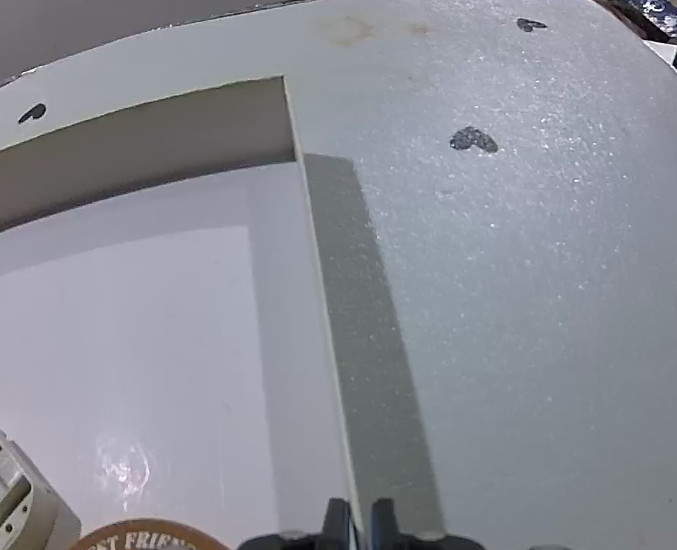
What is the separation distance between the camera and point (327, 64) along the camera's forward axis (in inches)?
15.35

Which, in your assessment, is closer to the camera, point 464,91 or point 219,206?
point 219,206

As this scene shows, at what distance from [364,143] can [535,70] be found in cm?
15.7

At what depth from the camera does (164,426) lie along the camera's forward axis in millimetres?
212

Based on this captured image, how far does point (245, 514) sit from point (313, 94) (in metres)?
0.275

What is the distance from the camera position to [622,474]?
0.182m

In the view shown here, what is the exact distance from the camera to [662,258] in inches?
9.83

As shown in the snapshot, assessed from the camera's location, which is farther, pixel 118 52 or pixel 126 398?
pixel 118 52

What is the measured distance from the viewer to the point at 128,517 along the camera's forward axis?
188 millimetres

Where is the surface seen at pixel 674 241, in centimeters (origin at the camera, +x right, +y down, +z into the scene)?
(17.9, -2.5, 25.7)

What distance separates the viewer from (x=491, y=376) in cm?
21.5

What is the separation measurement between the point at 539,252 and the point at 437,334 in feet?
0.236

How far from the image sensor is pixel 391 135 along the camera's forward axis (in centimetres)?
32.4

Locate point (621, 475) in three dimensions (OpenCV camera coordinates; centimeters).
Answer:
(11.0, 7.4, 18.2)

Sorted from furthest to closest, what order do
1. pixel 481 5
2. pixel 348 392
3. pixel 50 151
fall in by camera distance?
pixel 481 5
pixel 50 151
pixel 348 392

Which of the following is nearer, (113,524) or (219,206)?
(113,524)

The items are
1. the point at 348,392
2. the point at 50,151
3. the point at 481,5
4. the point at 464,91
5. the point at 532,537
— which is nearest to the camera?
the point at 532,537

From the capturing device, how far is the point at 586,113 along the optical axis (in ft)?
1.094

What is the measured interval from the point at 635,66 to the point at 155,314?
400 mm

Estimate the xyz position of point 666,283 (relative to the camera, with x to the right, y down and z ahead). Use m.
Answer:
(0.161, -0.002, 0.239)

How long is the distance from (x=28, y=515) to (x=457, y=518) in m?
0.163

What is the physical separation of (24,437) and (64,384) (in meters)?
0.031

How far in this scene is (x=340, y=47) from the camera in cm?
40.6
